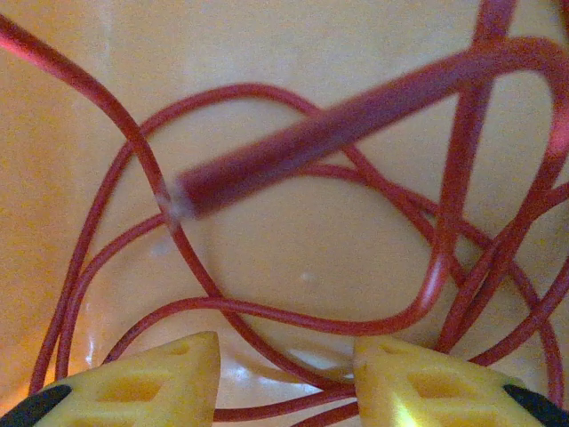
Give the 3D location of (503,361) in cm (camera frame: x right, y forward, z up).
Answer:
(5.9, 9.4, -3.9)

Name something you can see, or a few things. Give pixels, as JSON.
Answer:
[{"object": "red cable", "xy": [293, 311]}]

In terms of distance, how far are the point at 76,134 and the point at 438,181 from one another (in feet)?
0.314

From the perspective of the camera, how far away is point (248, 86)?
0.288 ft

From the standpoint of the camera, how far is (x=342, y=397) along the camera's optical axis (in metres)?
0.099

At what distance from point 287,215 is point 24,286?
0.070 m

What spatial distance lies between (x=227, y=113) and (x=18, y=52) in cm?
4.7

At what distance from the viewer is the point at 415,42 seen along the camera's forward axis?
0.083 m

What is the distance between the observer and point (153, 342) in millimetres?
107

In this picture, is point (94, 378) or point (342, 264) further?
point (342, 264)

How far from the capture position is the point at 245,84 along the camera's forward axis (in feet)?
0.288

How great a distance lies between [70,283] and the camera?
0.100 meters

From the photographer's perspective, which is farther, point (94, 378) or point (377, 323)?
point (377, 323)

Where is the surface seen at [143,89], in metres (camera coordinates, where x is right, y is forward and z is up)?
(-0.037, 0.092, 0.034)

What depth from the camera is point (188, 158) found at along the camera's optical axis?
3.73 inches

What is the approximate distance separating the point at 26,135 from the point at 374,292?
95 mm

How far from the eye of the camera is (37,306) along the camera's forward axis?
9.3 cm
